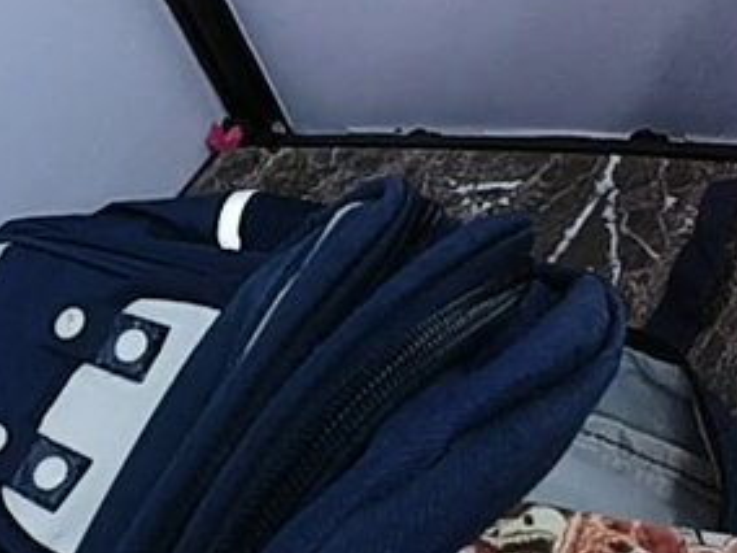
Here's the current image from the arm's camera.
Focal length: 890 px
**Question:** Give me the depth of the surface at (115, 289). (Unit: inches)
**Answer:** 13.8 inches

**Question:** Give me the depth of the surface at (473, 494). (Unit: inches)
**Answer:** 4.6 inches

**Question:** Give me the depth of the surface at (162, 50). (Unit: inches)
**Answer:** 25.5 inches

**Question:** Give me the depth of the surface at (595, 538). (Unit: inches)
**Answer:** 9.5 inches

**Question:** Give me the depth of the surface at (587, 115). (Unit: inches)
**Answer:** 22.8 inches

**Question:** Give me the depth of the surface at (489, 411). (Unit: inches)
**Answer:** 5.0 inches

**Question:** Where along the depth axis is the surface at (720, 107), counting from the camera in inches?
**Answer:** 20.6 inches

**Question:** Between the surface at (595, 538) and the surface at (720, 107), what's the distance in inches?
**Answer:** 14.4 inches

